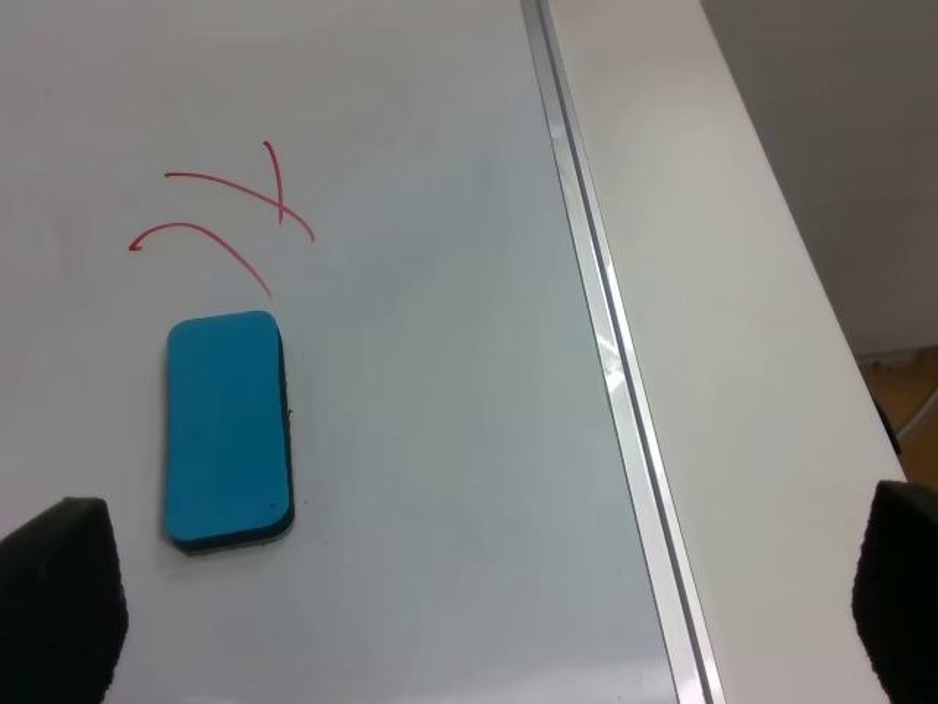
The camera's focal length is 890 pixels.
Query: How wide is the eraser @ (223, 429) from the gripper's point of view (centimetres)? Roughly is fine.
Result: 5 centimetres
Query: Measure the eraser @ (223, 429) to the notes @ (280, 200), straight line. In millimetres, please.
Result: 174 millimetres
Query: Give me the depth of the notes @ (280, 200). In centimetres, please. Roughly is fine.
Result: 52 centimetres
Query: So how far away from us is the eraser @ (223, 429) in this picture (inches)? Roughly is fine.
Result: 16 inches
